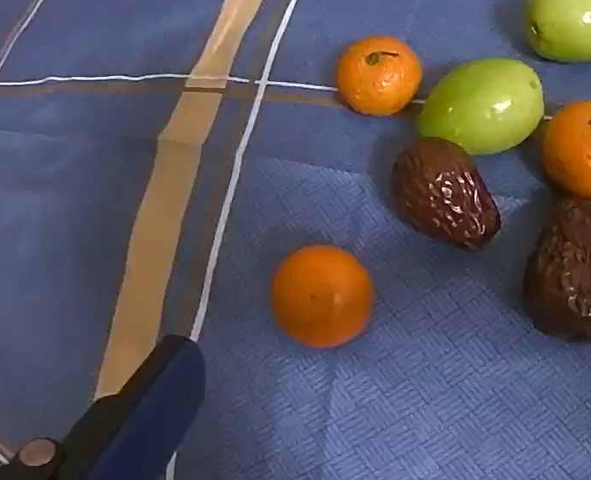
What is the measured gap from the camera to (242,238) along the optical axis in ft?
0.728

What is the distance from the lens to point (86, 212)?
0.832 ft

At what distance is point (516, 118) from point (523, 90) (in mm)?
12

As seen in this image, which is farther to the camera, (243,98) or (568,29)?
(243,98)

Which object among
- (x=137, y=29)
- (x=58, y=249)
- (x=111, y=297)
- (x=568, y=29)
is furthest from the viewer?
(x=137, y=29)

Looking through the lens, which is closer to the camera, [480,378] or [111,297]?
[480,378]

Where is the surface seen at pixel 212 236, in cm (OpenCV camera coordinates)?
(-3.6, -0.1, 22.7)

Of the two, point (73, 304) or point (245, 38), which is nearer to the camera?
point (73, 304)

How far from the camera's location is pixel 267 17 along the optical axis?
0.266 m

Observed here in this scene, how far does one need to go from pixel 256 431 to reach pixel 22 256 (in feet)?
0.522

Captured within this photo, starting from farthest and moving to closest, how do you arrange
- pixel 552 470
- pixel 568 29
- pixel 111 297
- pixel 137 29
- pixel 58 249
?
pixel 137 29, pixel 58 249, pixel 111 297, pixel 568 29, pixel 552 470

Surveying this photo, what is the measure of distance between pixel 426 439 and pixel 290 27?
205mm

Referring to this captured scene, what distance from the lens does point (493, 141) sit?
0.184 m

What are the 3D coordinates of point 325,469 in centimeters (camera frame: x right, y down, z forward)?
(0.7, 8.3, 17.9)

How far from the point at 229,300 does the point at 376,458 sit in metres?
0.084

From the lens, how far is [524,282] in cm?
16.3

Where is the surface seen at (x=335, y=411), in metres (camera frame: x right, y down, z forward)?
(0.012, 0.062, 0.185)

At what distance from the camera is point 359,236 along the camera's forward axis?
20.7 centimetres

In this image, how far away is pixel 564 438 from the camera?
0.156 m

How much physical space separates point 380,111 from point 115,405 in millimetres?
165

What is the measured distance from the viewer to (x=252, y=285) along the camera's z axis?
0.213 meters

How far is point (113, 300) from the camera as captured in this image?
230mm

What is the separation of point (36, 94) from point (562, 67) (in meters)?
0.308
